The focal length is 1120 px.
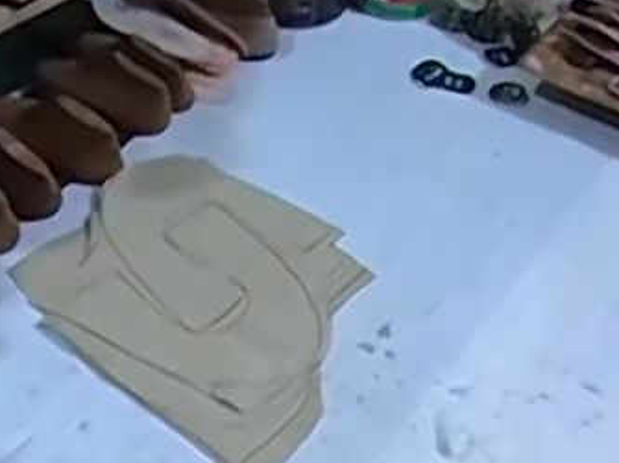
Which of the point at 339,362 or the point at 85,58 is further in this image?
the point at 85,58

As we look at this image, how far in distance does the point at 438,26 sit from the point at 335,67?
13.2cm

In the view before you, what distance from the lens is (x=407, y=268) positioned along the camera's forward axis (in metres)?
0.890

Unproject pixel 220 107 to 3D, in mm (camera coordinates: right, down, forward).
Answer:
(-82, -114, 1035)

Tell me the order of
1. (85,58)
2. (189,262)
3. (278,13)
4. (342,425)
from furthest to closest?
1. (278,13)
2. (85,58)
3. (189,262)
4. (342,425)

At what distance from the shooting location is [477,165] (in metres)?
1.016

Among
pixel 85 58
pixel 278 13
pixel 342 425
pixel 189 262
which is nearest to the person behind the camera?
pixel 342 425

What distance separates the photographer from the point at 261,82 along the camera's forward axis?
1.062 m

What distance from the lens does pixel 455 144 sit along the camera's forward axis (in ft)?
3.385

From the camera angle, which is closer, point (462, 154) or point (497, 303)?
point (497, 303)

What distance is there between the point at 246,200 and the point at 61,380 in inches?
8.82

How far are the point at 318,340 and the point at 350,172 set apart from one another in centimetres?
20.8

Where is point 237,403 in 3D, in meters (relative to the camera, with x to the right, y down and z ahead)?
(-0.049, 0.117, 0.774)

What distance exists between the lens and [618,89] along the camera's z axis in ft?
3.303

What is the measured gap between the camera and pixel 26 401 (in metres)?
0.769

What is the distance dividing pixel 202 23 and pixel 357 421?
0.462 metres

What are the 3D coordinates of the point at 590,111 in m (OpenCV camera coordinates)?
(0.259, -0.111, 1.023)

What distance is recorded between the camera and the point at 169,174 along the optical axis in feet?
3.133

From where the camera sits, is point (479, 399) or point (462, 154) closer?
point (479, 399)

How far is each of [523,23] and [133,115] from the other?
0.407 metres

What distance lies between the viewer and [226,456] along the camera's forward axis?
2.467ft

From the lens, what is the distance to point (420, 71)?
1.100m

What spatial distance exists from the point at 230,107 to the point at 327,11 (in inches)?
6.63
